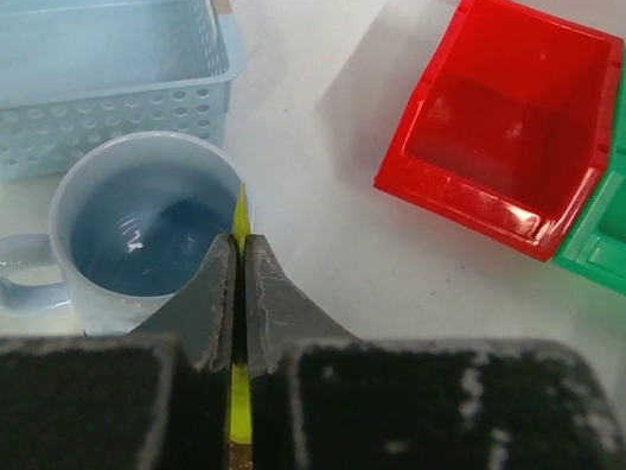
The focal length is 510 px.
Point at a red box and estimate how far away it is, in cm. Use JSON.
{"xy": [496, 160], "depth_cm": 39.7}
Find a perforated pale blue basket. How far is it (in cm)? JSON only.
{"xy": [34, 37], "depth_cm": 45.0}
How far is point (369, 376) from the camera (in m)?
0.033
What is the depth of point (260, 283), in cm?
10.4
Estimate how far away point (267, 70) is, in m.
0.449
